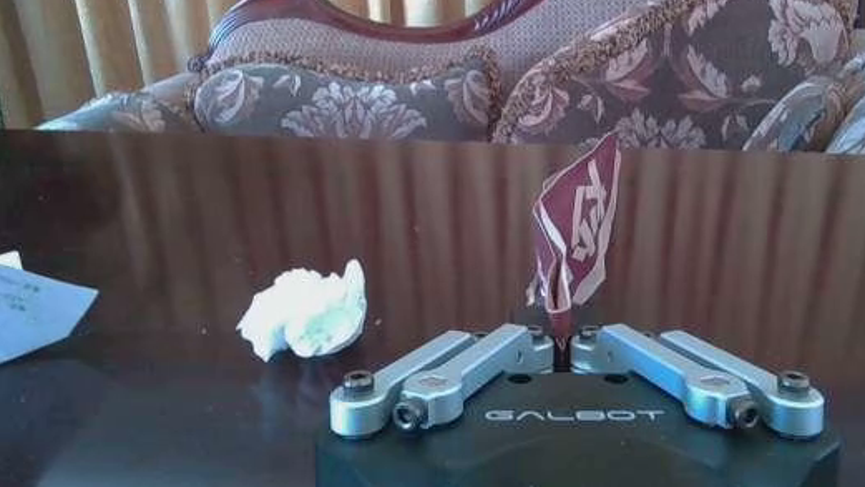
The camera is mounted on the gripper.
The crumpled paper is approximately 4.7 centimetres in width.
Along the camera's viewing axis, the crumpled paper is 24.3 centimetres out.
